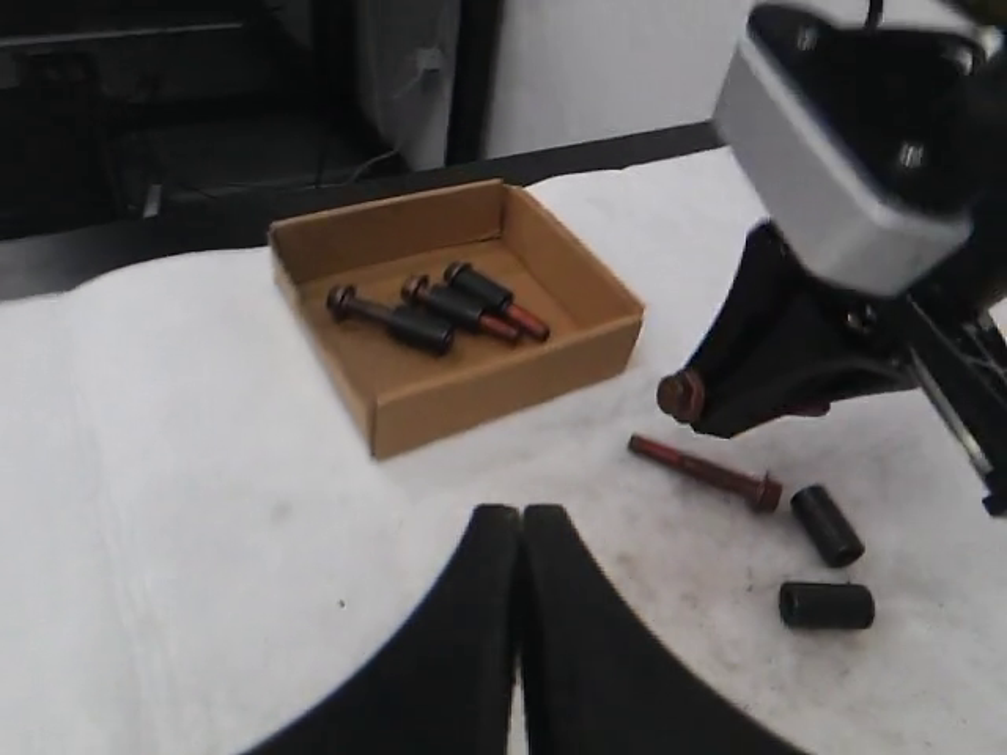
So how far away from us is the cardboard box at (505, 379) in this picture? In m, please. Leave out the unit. 0.375
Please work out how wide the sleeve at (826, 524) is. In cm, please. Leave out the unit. 1.8
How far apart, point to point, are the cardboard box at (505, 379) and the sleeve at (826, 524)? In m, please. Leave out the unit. 0.159
